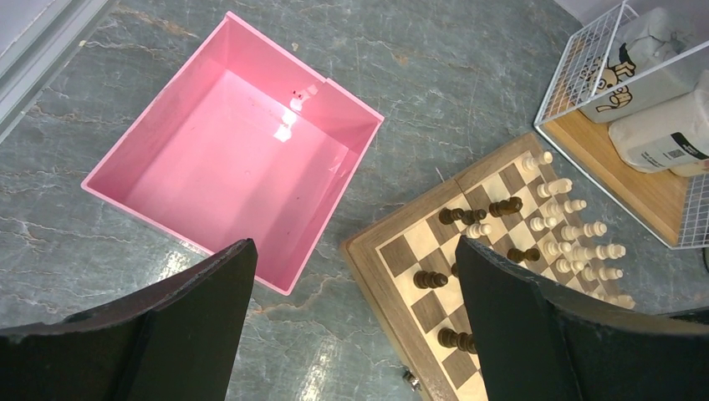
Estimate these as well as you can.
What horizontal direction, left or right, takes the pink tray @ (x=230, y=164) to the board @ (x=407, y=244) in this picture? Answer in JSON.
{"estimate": "right"}
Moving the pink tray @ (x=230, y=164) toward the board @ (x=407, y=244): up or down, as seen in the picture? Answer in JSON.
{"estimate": "down"}
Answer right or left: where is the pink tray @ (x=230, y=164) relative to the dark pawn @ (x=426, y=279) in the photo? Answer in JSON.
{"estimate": "left"}
